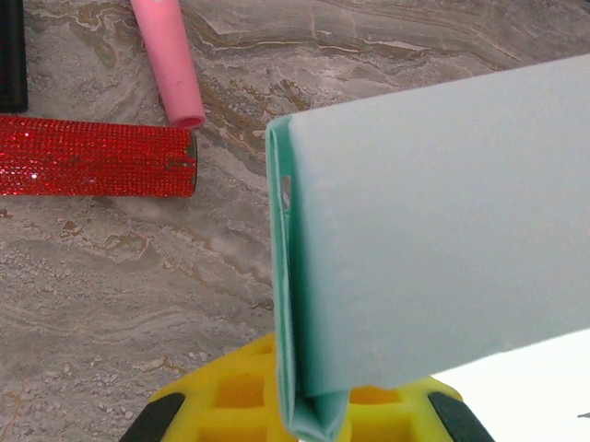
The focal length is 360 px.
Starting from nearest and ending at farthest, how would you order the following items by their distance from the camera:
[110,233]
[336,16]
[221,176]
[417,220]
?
[417,220] → [110,233] → [221,176] → [336,16]

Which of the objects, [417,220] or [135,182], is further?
[135,182]

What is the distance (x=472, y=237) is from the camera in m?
0.053

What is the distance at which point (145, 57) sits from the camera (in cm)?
23.5

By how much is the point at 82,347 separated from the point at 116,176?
0.290 feet

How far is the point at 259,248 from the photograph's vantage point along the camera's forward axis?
0.227 meters

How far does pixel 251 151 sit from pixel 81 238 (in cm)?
11.3

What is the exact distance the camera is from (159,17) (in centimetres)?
21.5

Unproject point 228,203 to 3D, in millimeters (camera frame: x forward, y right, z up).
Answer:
(228, -45, 12)

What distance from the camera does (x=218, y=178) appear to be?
23.0cm

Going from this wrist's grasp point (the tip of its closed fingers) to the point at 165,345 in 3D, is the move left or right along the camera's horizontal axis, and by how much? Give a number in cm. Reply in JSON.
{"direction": "left", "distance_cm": 7.4}

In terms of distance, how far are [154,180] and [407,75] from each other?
9.40 inches

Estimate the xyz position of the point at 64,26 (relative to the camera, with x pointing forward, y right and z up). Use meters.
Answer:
(0.223, -0.147, 0.122)

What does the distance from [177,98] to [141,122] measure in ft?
0.099

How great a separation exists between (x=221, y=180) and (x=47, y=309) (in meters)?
0.117

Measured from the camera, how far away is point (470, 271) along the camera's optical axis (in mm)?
52

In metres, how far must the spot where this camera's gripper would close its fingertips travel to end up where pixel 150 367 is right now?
0.132

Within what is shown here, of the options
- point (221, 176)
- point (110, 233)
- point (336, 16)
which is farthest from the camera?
point (336, 16)

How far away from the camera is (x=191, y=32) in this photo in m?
0.253

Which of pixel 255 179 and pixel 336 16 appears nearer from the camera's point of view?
pixel 255 179

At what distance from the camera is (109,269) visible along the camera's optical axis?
0.195 m

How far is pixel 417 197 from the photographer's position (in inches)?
2.18

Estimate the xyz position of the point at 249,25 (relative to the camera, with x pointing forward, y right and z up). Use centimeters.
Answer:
(27.2, -3.8, 14.9)

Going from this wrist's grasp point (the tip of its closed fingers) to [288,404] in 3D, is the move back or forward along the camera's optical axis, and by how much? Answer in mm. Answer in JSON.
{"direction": "back", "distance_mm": 38}

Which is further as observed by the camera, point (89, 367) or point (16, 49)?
point (16, 49)

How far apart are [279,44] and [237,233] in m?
0.154

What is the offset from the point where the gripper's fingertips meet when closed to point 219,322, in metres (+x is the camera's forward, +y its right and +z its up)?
(0.114, -0.047, -0.023)
